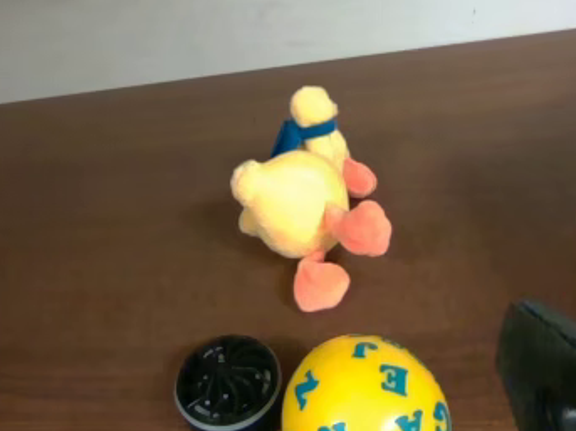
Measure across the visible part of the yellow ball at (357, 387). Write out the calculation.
True size ≈ 6.0 cm
Edges: (287, 387), (439, 387)
Apparent size = 439 − 287 = 152 px
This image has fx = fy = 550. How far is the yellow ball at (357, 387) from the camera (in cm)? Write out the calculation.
Depth = focal length × true size / apparent size = 550 × 6.0 / 152 = 21.7 cm
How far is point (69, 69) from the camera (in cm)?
66.8
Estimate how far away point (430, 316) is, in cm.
29.6
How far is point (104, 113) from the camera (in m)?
0.62
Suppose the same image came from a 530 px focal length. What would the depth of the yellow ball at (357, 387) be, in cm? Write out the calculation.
Depth = focal length × true size / apparent size = 530 × 6.0 / 152 = 20.9 cm
